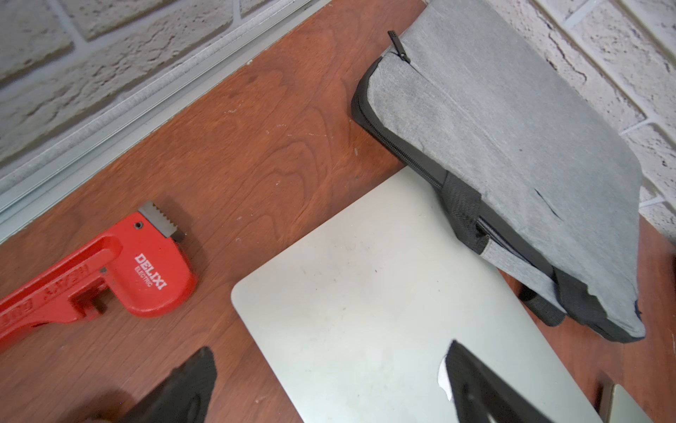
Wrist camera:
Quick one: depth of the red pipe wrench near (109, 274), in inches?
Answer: ~5.4 in
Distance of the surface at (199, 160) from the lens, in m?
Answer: ~0.192 m
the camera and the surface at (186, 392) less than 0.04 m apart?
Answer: No
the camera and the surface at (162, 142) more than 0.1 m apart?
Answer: Yes
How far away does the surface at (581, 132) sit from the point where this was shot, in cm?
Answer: ~31.9 cm
